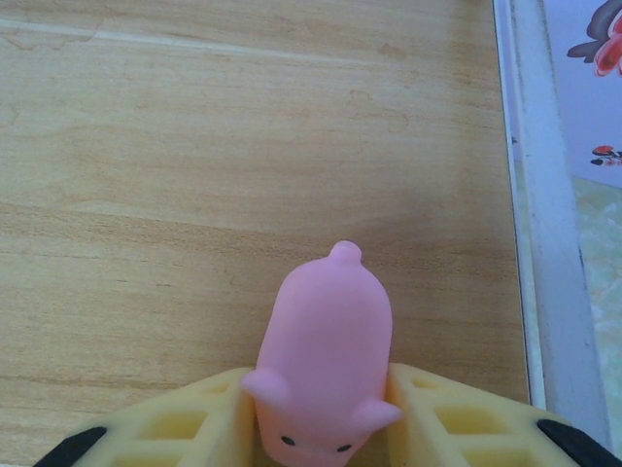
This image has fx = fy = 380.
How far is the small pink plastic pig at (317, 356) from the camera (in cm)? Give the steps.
Real size: about 2.8 cm
Endpoints: (257, 362), (389, 349)
Size in pixels = sqrt((389 - 257)^2 + (362 - 349)^2) = 133 px
Depth = focal length * real size / size in pixels = 380 * 2.8 / 133 = 8.0 cm
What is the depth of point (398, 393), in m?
0.08
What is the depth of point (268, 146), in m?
0.12
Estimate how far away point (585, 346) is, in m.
0.08
